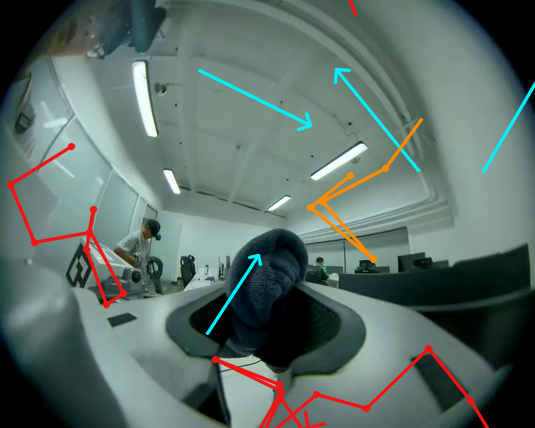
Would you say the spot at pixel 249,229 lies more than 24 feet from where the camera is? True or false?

False

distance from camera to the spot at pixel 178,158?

9.3 feet

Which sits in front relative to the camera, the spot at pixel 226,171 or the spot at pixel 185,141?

The spot at pixel 185,141

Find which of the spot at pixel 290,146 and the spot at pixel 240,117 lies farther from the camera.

The spot at pixel 290,146

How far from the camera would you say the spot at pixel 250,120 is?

6.3 feet

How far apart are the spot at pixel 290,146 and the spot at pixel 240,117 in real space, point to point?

3.8 feet

